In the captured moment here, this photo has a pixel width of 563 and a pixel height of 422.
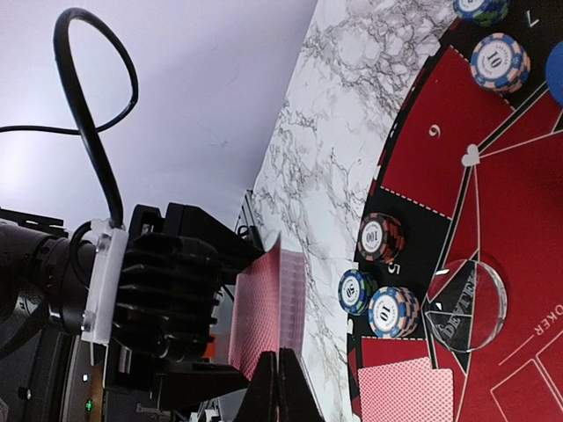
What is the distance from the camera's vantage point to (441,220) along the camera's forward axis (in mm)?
197

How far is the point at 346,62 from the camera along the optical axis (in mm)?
358

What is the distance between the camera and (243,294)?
172 millimetres

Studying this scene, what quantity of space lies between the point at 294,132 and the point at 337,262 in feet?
0.835

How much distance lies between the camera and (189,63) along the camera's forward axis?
52.8 centimetres

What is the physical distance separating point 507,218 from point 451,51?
0.141 meters

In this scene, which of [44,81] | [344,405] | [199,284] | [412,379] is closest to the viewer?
[199,284]

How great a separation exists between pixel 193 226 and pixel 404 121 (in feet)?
0.660

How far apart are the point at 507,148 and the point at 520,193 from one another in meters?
0.031

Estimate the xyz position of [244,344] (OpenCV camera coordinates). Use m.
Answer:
(-0.016, 0.073, 0.152)

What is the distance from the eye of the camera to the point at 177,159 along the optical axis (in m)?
0.642

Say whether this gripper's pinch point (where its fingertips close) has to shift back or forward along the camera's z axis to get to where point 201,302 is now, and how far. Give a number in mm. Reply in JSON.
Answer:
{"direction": "back", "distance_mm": 20}

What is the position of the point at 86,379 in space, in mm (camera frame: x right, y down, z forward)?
(-3562, 3239, 4374)

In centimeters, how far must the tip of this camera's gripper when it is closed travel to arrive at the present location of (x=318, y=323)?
26.0

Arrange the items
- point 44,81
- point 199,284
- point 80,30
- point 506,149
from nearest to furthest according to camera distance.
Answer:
point 199,284 → point 506,149 → point 80,30 → point 44,81

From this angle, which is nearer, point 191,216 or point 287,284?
point 287,284

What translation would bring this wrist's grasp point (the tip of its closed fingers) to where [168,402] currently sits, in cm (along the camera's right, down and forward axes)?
(-5.2, 4.2, 2.7)

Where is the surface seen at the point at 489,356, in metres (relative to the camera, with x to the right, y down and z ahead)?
(0.130, 0.090, 0.137)

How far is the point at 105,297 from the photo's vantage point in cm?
7.6

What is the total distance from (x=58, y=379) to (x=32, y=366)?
1.615 feet

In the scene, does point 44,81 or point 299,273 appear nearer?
point 299,273

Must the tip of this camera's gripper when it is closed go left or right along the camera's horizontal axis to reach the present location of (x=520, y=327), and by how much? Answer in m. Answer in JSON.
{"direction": "right", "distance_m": 0.138}

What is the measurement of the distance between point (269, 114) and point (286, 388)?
606 mm

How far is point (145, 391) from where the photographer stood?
0.128m

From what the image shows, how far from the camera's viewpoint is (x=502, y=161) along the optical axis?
152 mm

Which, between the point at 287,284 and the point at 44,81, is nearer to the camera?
the point at 287,284

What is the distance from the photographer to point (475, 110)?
0.174 meters
